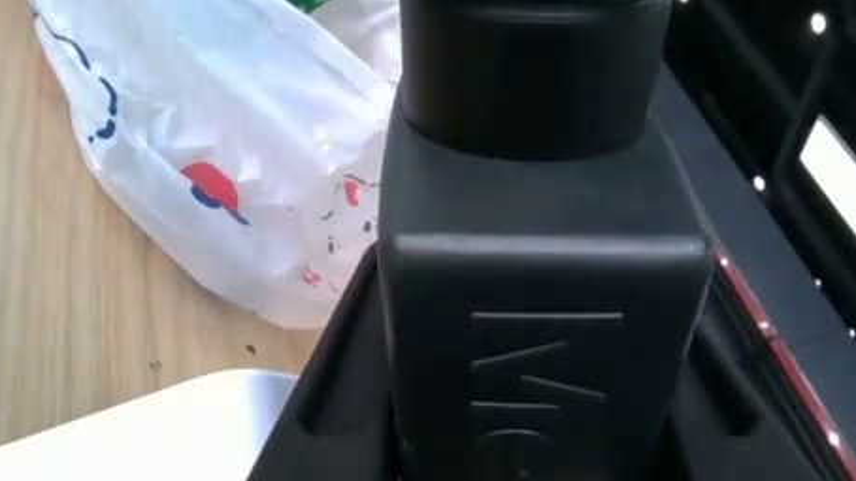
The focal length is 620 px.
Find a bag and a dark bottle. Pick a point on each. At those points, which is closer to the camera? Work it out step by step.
Bag: at (230, 106), depth ~ 16.0 cm
Dark bottle: at (545, 242), depth ~ 6.3 cm
Depths: 6.3 < 16.0
Answer: dark bottle
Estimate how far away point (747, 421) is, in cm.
8.4
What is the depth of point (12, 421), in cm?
13.5
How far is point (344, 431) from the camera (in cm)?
8.1
